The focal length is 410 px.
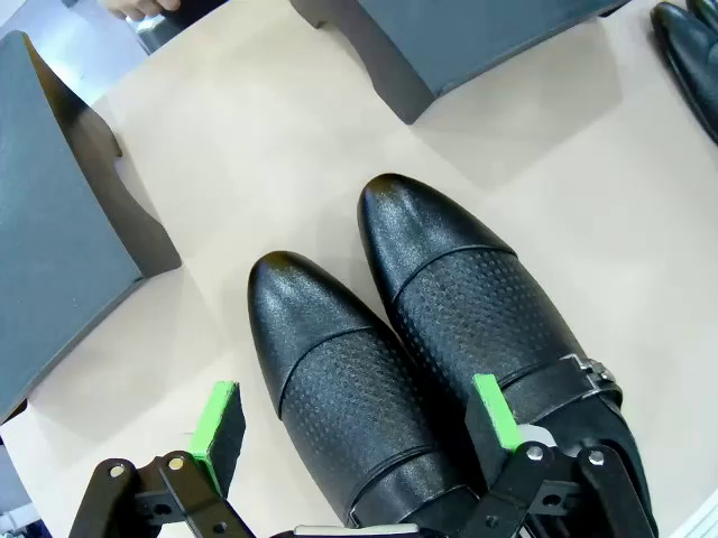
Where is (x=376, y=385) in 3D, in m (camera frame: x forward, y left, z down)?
(0.191, -0.009, 0.053)

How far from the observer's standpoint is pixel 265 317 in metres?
0.22

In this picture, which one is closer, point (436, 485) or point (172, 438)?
point (436, 485)

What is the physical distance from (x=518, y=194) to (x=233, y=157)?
0.661 ft

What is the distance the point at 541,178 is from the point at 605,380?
0.484 ft

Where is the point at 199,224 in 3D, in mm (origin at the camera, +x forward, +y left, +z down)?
(274, 113, -36)

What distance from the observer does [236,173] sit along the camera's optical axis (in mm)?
276

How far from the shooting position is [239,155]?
0.912ft

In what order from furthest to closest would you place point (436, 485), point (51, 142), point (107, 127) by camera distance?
point (107, 127), point (51, 142), point (436, 485)

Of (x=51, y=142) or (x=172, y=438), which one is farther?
(x=172, y=438)

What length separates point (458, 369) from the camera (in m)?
0.18

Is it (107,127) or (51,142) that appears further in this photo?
(107,127)

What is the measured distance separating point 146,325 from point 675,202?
409 mm

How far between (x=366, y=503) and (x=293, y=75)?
0.29 meters

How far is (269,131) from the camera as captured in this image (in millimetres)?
278

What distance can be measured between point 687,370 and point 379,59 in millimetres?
309

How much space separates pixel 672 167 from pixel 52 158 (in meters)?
0.44

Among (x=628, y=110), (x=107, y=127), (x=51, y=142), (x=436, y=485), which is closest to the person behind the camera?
(x=436, y=485)

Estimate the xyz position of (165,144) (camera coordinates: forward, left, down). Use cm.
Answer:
(28.7, 15.3, -10.4)

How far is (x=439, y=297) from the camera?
202 mm

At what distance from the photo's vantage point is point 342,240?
0.26 metres

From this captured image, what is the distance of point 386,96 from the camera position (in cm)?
26.3

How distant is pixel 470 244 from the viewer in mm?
212
